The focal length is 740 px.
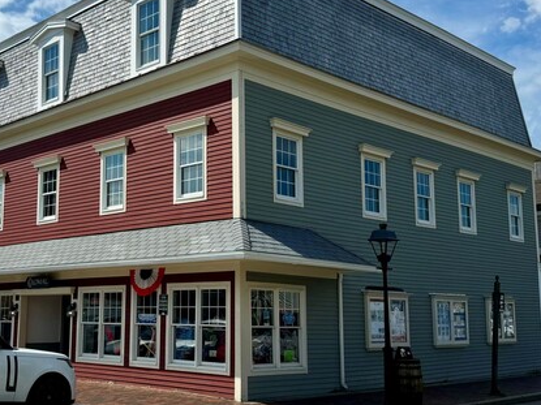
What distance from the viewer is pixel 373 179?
1999 cm

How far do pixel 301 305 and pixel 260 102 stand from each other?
4.63 metres

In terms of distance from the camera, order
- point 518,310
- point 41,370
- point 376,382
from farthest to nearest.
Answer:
1. point 518,310
2. point 376,382
3. point 41,370

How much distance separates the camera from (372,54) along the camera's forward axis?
807 inches

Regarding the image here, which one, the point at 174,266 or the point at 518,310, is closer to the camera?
the point at 174,266

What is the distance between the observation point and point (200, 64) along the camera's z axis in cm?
1639

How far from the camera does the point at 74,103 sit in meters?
19.3

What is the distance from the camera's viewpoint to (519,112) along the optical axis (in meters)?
27.5

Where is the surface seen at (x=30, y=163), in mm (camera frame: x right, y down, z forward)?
(-7123, -1172, 21383)

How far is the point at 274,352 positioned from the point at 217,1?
791cm

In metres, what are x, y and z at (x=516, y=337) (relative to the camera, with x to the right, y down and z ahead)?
(7.86, 4.37, 25.02)

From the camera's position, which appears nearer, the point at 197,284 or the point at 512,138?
the point at 197,284

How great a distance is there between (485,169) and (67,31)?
13.8 meters

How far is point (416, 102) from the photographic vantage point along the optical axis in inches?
848

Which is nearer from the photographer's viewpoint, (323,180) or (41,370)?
(41,370)

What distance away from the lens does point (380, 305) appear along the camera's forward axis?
19.3 m

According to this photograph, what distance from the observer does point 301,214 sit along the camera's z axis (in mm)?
17313

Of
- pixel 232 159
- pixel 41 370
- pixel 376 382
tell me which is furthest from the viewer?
pixel 376 382

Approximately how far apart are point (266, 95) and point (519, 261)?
13.1 m

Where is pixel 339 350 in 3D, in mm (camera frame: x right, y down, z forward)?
(1586, 3470, 17609)

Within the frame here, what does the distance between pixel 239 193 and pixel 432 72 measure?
389 inches

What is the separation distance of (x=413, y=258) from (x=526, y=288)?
7.04 meters

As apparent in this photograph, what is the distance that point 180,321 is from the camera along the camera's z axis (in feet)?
54.1
